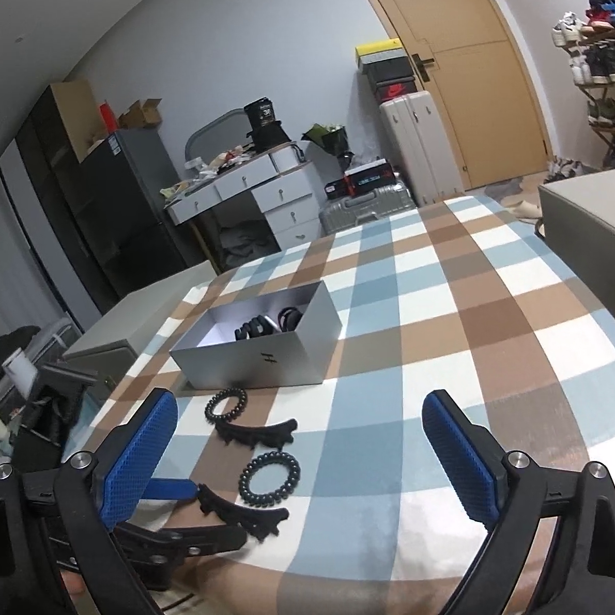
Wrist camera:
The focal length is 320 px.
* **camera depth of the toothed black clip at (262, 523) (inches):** 7.0
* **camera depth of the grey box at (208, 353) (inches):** 13.1
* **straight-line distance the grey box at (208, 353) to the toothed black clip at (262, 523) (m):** 0.196
